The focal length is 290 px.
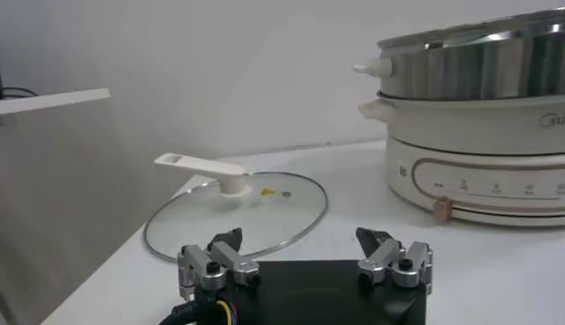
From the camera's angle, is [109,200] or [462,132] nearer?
[462,132]

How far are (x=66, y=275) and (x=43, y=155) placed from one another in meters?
0.45

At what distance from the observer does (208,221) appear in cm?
44.4

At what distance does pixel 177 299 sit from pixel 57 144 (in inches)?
31.13

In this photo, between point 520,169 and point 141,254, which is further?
point 141,254

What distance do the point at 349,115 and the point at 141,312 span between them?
602 millimetres

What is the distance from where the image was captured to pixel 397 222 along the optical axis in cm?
37.4

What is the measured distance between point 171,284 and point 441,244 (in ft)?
1.00

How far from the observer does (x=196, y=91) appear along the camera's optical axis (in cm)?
74.3

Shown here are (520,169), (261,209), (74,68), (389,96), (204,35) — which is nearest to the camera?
(520,169)

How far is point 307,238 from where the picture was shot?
37.4 centimetres

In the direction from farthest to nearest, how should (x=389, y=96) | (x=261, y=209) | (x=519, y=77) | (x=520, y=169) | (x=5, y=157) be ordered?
(x=5, y=157)
(x=261, y=209)
(x=389, y=96)
(x=520, y=169)
(x=519, y=77)

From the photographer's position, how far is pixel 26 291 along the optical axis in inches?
42.39

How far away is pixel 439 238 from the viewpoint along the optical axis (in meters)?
0.33

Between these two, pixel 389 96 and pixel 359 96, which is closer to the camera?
pixel 389 96

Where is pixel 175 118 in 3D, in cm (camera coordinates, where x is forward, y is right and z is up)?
(77.5, -28.6, 12.9)

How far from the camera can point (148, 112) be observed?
2.546 ft

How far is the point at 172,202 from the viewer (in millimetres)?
534

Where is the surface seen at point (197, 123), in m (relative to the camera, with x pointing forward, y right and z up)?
(0.773, -0.227, 0.117)

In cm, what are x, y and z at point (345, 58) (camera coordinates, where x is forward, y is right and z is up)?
(68.2, 14.8, 25.4)

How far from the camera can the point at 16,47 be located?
2.454 feet

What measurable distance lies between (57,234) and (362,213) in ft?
3.38

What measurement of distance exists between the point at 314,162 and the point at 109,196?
64.9cm
